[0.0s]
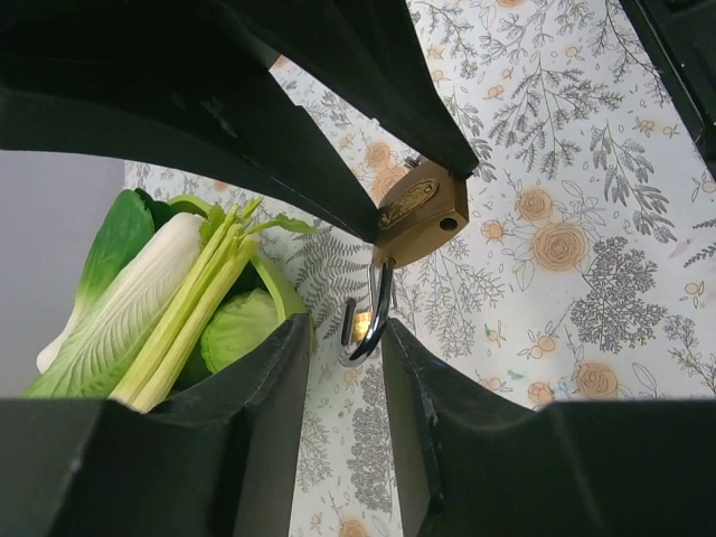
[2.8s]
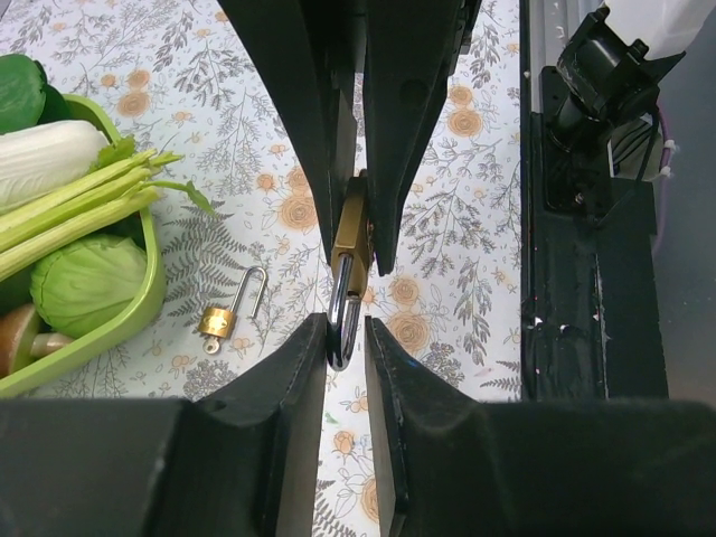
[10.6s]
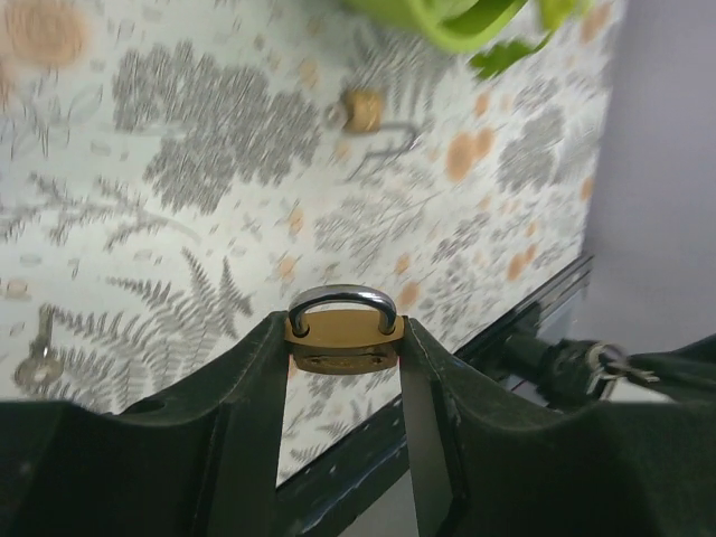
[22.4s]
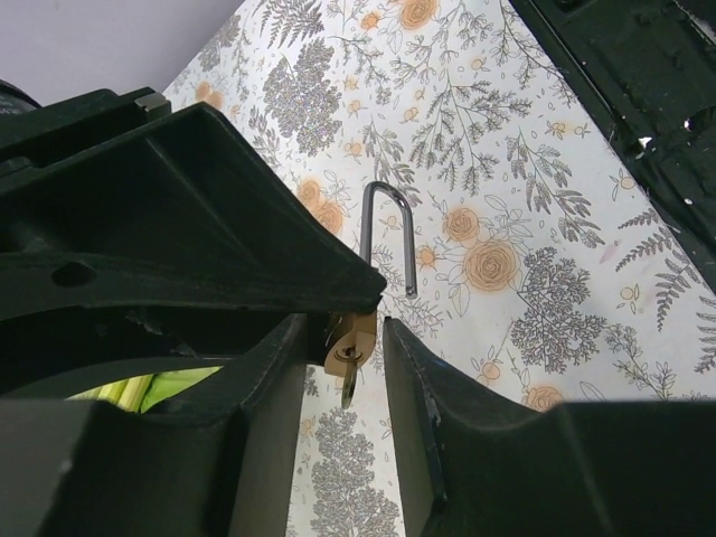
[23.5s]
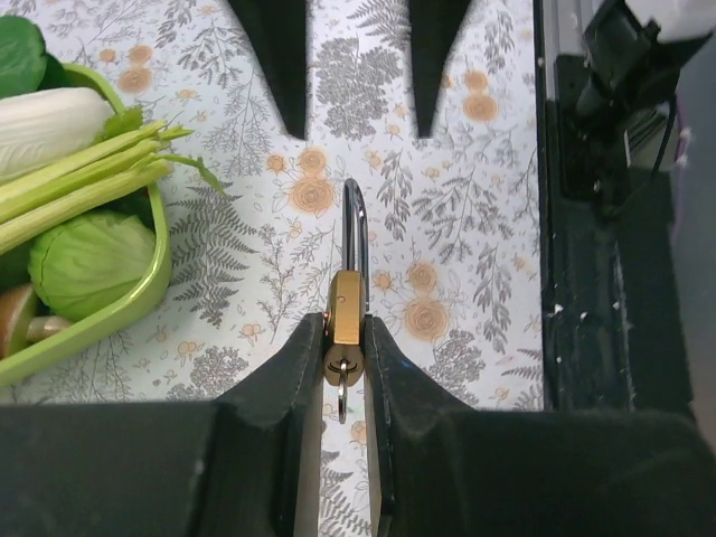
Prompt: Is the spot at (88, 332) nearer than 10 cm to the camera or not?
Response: No

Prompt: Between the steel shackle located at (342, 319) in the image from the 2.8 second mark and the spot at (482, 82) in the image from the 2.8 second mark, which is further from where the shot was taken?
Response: The spot at (482, 82) in the image from the 2.8 second mark

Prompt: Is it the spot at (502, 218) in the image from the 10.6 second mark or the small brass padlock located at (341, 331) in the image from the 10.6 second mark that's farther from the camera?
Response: The spot at (502, 218) in the image from the 10.6 second mark

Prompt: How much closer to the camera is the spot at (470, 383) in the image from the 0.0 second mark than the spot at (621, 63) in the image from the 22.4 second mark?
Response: 21.1 cm

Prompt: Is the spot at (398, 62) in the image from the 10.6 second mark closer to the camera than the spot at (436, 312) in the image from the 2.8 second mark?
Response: Yes

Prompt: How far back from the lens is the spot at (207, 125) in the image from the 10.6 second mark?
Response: 24.5 cm

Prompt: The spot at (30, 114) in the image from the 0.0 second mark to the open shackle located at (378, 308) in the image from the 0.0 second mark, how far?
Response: 10.2 cm

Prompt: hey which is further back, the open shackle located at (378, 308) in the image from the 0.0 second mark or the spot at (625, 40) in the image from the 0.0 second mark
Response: The spot at (625, 40) in the image from the 0.0 second mark

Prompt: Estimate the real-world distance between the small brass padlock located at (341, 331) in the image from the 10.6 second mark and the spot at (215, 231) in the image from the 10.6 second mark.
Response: 16.3 cm

